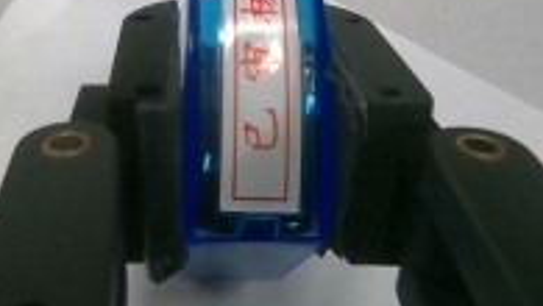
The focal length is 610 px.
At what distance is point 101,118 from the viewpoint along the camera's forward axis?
8.8 cm

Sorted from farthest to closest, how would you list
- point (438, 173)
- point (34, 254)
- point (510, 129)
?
point (510, 129), point (438, 173), point (34, 254)

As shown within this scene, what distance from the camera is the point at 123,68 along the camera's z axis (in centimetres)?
9.1

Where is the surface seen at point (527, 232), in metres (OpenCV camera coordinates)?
(0.027, 0.008, 0.068)

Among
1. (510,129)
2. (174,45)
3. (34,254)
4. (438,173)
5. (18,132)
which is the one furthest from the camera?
(510,129)

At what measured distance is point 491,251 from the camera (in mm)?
66

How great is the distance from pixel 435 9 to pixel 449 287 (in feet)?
0.312

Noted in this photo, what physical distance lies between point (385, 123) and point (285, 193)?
0.067ft

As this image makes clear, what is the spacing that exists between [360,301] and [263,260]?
0.035 meters

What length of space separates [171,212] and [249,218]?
13 millimetres

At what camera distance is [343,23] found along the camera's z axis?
0.110 metres

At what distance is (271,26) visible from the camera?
9.8 centimetres

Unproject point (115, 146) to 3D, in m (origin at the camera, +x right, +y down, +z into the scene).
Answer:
(-0.021, -0.001, 0.078)

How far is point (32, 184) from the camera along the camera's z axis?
0.068 meters

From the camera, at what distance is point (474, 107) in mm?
152

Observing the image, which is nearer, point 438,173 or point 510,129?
point 438,173

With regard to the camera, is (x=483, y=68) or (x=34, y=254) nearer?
(x=34, y=254)

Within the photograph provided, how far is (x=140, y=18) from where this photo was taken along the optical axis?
0.108 metres

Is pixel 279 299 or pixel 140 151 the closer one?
pixel 140 151

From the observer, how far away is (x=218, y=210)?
0.316 ft

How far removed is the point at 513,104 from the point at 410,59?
28mm

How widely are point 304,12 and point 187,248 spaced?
43 mm

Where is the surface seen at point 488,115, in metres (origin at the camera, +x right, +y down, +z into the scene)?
(0.052, -0.009, 0.153)
